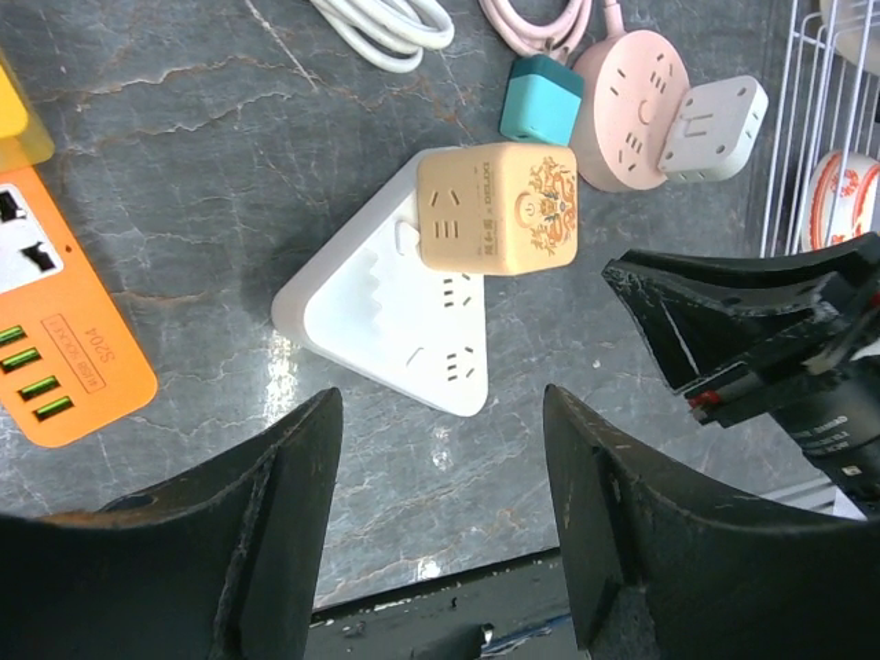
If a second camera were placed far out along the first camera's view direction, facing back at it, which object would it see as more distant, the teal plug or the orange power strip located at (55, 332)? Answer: the orange power strip
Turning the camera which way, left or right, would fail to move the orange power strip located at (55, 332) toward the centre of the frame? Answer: right
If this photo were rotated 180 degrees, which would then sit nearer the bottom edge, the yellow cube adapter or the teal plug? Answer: the teal plug
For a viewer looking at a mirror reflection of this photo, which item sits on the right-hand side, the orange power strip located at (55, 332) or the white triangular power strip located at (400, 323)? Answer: the orange power strip
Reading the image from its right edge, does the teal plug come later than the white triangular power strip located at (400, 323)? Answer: no
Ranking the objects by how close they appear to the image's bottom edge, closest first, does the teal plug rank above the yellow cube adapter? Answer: no
